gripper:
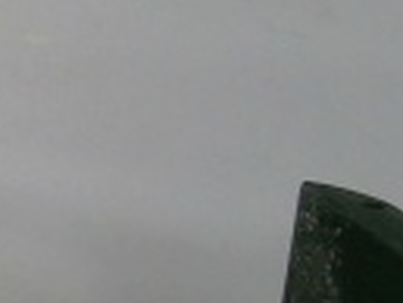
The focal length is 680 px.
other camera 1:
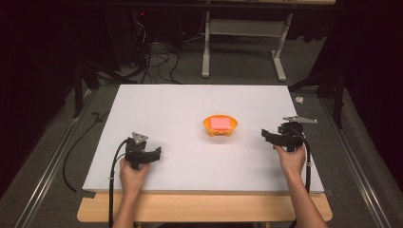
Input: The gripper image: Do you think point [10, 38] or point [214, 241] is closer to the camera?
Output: point [214, 241]
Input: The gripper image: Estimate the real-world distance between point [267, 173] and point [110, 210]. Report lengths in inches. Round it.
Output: 2
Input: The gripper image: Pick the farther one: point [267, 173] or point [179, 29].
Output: point [179, 29]
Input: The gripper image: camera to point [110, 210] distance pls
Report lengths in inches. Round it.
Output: 8
